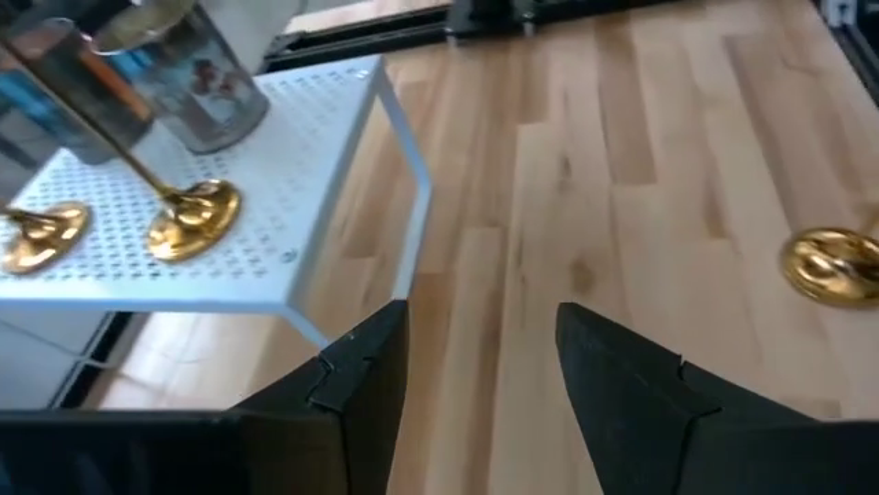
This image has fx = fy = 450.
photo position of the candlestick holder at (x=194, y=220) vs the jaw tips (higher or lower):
higher
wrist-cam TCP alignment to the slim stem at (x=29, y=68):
left: 12.2 in and up: 2.8 in
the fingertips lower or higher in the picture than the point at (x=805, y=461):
higher
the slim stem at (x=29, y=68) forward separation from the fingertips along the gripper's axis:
9.7 in
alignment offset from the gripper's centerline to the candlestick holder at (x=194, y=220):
left: 6.6 in and down: 0.9 in
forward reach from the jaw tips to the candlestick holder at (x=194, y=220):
6.8 in
